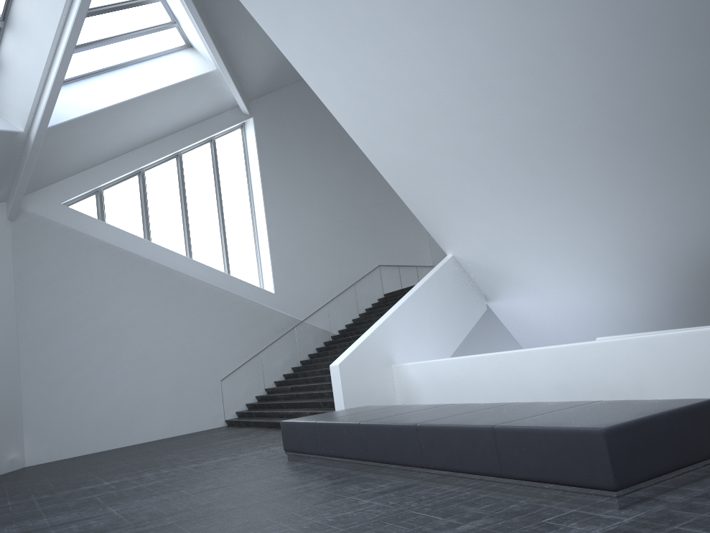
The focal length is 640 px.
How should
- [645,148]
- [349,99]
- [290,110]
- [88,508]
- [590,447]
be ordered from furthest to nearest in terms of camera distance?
[290,110]
[349,99]
[645,148]
[88,508]
[590,447]

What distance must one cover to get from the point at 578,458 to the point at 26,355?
13.3 meters

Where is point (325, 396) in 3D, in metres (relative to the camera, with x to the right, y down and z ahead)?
(-0.69, 3.06, 14.94)

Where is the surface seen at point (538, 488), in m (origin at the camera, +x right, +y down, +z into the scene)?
(1.47, 1.79, 5.13)

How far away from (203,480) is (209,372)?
31.2 ft

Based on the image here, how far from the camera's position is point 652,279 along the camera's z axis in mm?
12541

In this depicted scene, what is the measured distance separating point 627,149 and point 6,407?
517 inches

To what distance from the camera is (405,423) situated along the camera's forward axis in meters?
6.69

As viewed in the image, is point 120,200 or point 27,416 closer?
point 27,416

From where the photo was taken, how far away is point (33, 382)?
47.3 ft

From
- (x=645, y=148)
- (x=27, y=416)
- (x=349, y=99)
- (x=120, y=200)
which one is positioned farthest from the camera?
(x=120, y=200)

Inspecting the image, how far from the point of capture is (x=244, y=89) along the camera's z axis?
19952mm

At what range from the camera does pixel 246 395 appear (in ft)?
60.7

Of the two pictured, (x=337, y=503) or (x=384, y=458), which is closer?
(x=337, y=503)

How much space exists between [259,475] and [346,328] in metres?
13.0

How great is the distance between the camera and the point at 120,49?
51.6ft

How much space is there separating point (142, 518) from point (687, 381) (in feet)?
21.6

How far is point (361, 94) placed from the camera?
1271 centimetres

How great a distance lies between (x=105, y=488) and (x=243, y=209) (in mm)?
12543

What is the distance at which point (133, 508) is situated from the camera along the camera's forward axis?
7.20 m

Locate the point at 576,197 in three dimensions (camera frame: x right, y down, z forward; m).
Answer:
(4.03, -1.25, 11.62)

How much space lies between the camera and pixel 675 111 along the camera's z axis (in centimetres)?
859
